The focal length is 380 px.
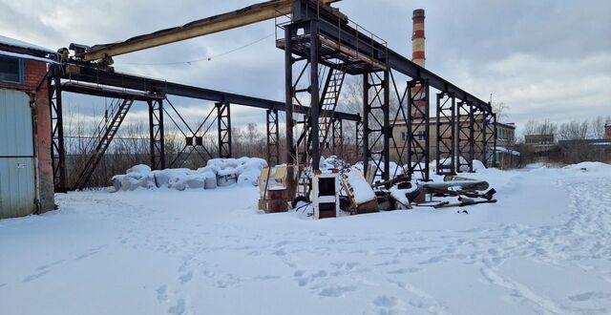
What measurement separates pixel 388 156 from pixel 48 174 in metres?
10.8

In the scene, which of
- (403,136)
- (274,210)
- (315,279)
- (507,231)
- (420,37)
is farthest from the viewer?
(403,136)

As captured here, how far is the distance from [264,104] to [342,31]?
13.4 meters

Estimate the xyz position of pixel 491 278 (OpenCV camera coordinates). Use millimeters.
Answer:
(2109, 1372, 4266)

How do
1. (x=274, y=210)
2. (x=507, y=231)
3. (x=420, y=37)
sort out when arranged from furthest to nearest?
(x=420, y=37) > (x=274, y=210) > (x=507, y=231)

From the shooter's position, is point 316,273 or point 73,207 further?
point 73,207

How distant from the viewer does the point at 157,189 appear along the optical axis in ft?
53.1

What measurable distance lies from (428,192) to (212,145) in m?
28.4

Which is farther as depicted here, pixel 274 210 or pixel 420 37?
pixel 420 37

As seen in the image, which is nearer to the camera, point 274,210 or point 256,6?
point 274,210

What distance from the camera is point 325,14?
1070 cm

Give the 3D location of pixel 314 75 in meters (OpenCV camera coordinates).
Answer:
(0.24, -2.13, 9.80)

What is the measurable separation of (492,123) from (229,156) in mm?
23146

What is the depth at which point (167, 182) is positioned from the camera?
16562mm

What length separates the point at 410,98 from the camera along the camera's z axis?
16906mm

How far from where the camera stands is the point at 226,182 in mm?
17484

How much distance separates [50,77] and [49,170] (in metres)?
5.65

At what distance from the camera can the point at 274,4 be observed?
38.8ft

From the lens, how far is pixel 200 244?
6.29 metres

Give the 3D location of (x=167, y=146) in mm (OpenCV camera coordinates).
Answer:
(-8467, -674, 23047)

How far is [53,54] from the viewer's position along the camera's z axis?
996 centimetres

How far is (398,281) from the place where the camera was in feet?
14.0

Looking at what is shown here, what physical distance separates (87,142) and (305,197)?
48.9ft
